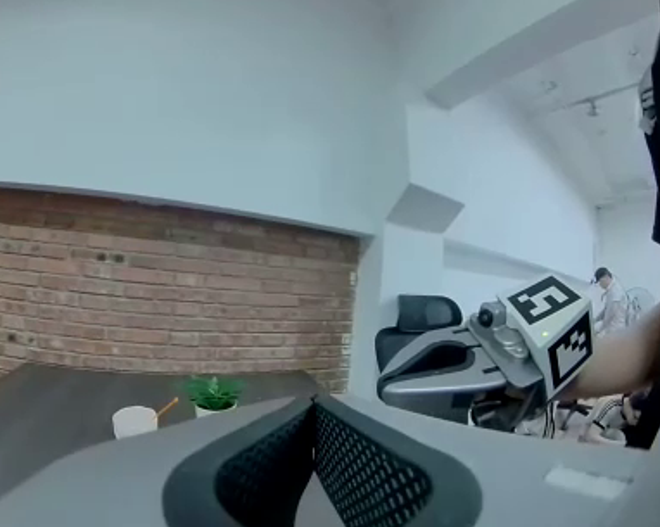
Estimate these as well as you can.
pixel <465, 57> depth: 35.2 inches
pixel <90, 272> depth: 29.5 inches
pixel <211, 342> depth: 37.8 inches
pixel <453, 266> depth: 62.8 inches
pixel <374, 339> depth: 44.6 inches
